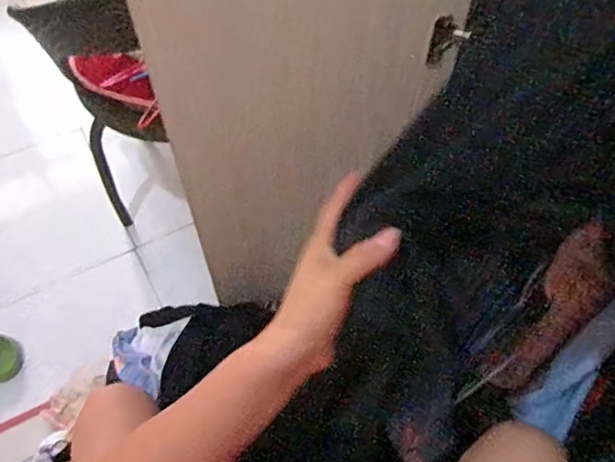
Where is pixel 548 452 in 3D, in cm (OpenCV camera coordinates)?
(26.2, 24.1, 58.8)

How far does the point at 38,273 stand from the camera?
1.23 metres

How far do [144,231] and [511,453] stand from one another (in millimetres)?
950

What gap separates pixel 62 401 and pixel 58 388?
0.236 feet

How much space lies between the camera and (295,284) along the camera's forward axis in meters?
0.40

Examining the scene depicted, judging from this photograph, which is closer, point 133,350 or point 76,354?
point 133,350

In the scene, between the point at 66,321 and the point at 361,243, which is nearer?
the point at 361,243

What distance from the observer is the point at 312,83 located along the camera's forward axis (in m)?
0.65

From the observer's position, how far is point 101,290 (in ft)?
3.99

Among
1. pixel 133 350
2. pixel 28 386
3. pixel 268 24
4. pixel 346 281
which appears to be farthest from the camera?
pixel 28 386

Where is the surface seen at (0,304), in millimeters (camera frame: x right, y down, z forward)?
(-711, 169, 1185)

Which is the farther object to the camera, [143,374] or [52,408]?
[52,408]

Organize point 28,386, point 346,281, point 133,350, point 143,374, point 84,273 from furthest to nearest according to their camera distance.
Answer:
point 84,273
point 28,386
point 133,350
point 143,374
point 346,281

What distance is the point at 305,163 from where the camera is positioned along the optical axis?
2.317 ft

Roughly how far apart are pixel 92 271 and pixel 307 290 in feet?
3.24

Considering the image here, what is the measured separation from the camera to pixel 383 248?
39.3 cm

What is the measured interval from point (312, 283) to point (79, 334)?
3.085ft

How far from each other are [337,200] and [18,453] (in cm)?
91.8

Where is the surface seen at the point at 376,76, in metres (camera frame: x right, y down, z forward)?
(0.083, -0.187, 0.640)

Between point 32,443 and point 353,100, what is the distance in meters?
0.89

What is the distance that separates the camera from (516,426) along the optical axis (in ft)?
2.04

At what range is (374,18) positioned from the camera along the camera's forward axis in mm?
596

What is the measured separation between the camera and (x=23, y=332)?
1.15 m
